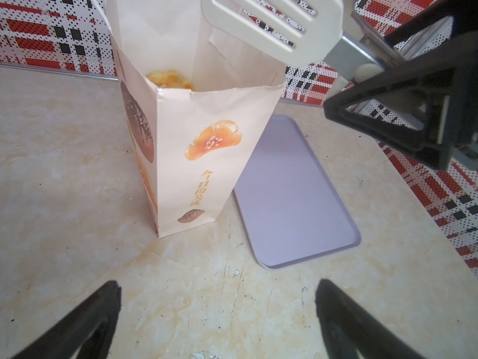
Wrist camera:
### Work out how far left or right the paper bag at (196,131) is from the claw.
Left: 1.6 cm.

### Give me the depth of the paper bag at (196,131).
16.9 cm.

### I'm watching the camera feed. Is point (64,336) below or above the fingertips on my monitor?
Below.

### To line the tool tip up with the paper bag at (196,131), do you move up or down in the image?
Up.

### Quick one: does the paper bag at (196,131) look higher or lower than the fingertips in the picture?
Higher.

